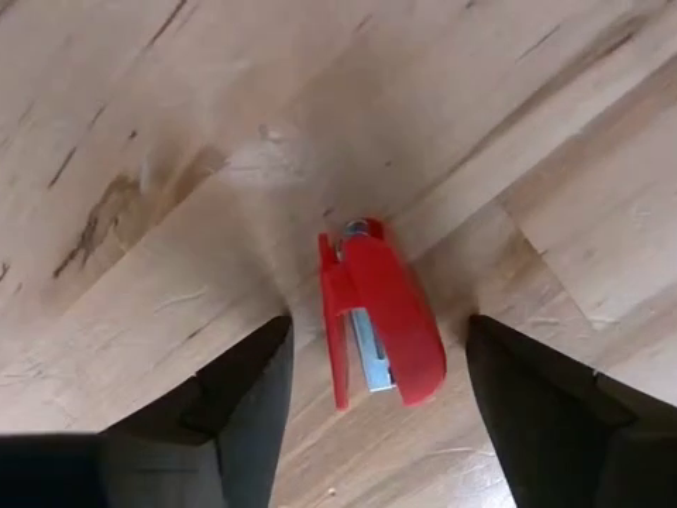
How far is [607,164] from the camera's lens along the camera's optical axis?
101 mm

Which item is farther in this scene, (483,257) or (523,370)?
(483,257)

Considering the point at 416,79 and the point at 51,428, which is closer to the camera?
the point at 416,79

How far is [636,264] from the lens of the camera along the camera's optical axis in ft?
0.354

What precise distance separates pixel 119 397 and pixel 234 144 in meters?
0.070

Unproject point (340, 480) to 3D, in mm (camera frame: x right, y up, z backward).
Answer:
(1, -61, -123)

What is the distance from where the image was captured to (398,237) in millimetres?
105

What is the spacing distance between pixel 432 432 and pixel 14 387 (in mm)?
107

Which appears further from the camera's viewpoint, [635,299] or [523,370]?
[635,299]

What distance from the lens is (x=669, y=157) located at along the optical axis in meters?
0.101

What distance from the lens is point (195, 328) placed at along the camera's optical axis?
11.0 centimetres

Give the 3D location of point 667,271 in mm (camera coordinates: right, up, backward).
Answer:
(79, -4, -108)

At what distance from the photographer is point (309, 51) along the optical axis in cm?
9.4

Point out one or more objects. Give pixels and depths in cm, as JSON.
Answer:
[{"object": "red stapler", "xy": [384, 359], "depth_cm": 10.2}]

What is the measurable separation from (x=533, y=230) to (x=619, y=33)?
1.74 inches

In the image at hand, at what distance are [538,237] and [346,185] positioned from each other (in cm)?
4.6

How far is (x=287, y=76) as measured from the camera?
3.74 inches

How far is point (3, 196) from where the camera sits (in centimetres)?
10.0
